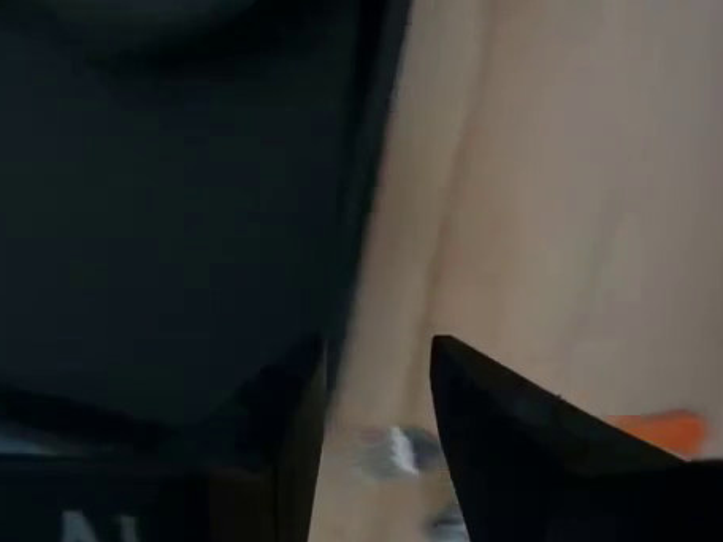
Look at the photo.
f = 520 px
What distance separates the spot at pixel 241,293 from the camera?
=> 244 millimetres
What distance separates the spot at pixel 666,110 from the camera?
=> 218 millimetres
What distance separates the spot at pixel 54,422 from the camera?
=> 263 millimetres
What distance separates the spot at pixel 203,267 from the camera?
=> 244 millimetres
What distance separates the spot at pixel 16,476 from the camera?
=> 33 millimetres
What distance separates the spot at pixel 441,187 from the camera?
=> 231 millimetres
